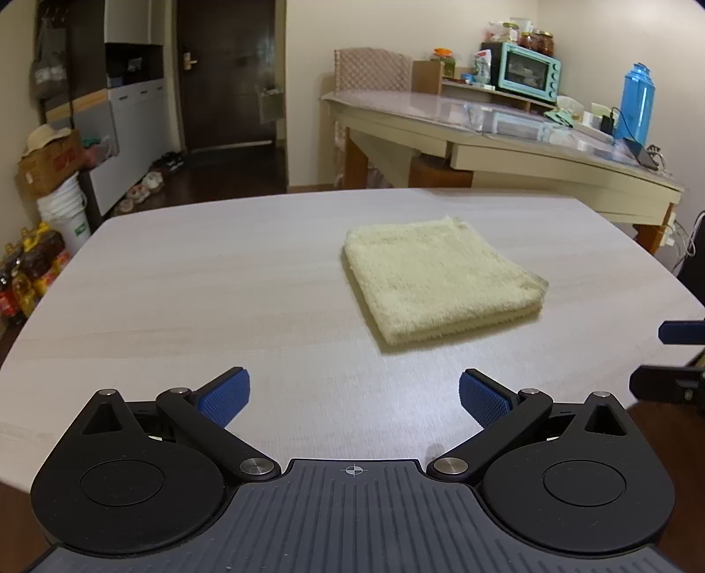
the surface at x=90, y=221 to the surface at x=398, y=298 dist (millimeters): 2163
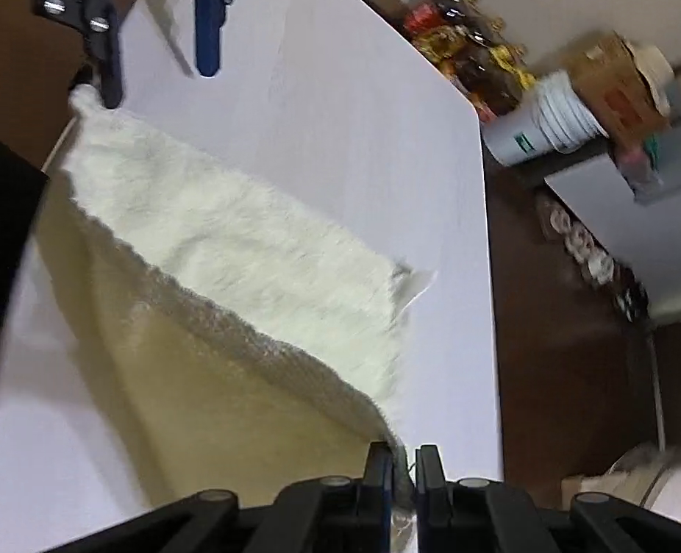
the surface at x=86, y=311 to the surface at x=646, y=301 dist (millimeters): 3303
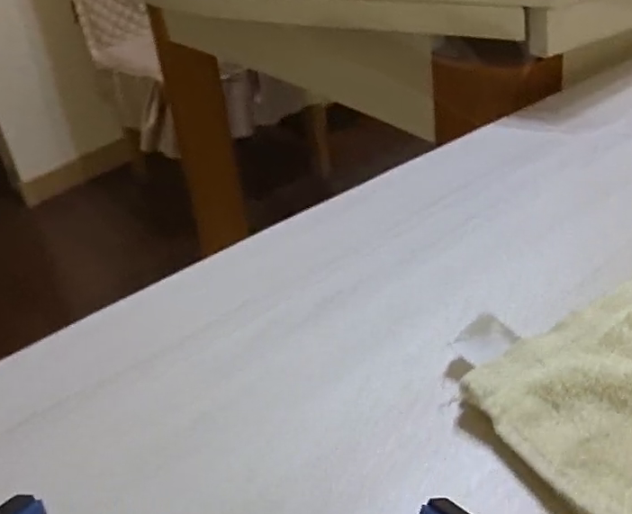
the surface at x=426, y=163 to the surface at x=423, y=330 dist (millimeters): 161
